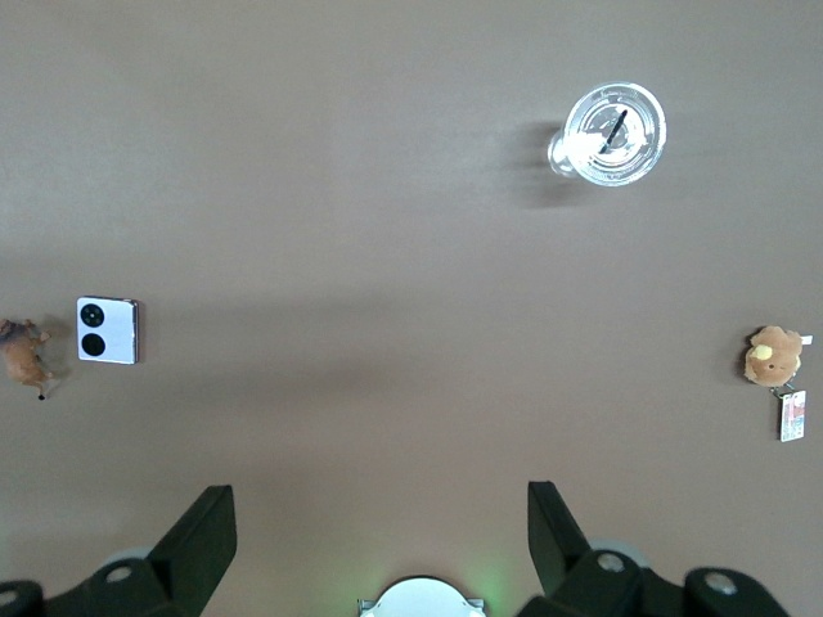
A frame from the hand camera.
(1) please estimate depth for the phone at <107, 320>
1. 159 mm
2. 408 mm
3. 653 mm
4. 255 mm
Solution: 3.
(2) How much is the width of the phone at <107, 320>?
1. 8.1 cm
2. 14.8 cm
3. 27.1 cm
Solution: 1.
